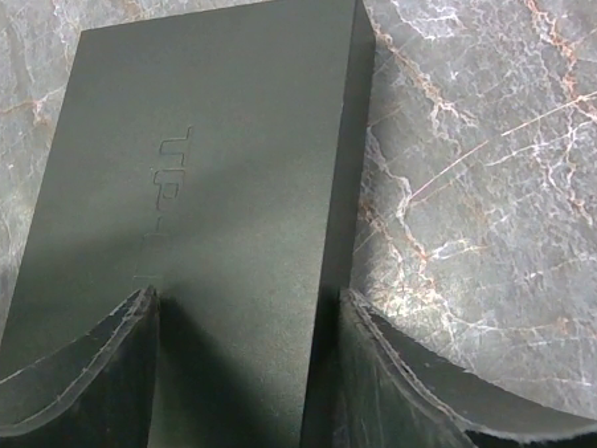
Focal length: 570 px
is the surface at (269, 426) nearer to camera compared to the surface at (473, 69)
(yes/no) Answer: Yes
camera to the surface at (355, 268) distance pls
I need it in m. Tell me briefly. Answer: 0.162 m or so.
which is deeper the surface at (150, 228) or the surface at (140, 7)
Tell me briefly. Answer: The surface at (140, 7) lies farther out.
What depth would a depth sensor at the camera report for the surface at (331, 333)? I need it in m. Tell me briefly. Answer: Its depth is about 0.143 m.
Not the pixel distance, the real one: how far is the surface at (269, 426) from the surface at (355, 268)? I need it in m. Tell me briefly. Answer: 0.052 m or so.
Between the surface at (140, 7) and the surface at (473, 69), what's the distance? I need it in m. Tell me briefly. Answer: About 0.134 m.
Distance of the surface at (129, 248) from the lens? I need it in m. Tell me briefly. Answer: Looks like 0.156 m.
